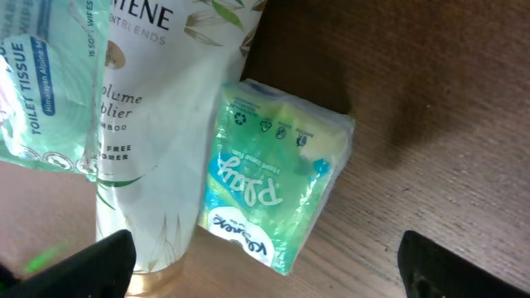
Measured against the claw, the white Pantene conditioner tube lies left.
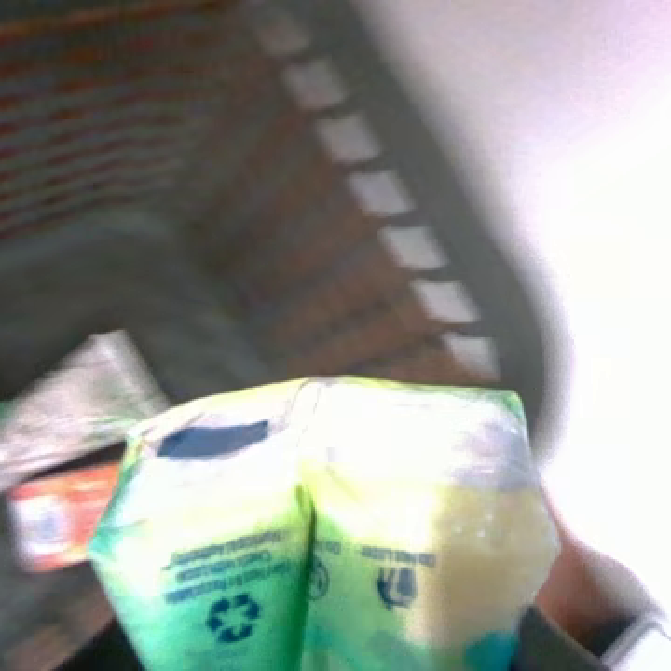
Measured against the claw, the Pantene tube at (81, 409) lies left.
